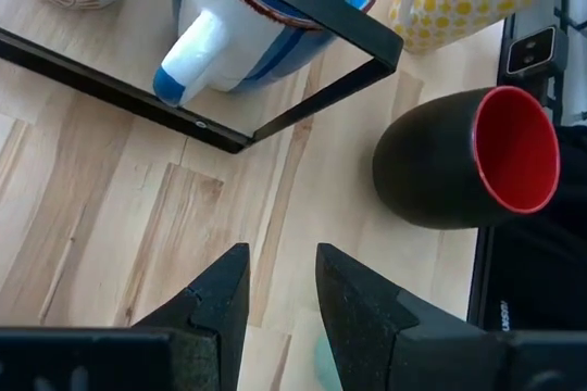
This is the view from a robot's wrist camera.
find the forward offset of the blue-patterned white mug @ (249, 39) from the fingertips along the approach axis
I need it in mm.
Around 59 millimetres.
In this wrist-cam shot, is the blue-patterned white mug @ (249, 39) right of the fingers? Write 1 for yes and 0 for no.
0
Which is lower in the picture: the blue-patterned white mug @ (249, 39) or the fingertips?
The fingertips.
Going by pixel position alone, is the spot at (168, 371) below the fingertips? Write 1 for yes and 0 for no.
1.
